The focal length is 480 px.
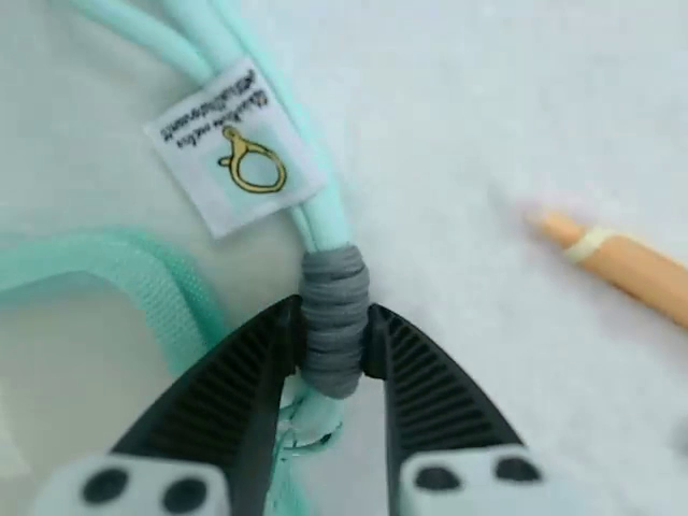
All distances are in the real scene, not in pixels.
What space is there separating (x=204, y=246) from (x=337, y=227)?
4.0cm

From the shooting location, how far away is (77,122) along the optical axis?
0.422 feet

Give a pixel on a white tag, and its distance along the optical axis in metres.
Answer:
(234, 151), 0.126 metres

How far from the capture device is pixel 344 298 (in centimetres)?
12.2

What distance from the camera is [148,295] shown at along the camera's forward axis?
0.134 metres

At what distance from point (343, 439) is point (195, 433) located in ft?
0.257

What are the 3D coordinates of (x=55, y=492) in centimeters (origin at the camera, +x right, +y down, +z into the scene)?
(-4.3, 3.4, 7.0)

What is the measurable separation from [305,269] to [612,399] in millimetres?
103

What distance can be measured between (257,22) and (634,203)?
110mm

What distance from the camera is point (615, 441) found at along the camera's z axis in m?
0.154

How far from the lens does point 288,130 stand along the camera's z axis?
123 mm

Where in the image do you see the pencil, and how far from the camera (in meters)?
[624,270], 0.130 meters

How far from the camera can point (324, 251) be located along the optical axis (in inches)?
4.92

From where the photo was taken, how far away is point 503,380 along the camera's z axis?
0.149 metres

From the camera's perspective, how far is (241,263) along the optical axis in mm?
141

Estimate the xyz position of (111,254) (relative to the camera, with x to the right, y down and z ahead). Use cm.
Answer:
(-6.6, -0.1, 13.2)
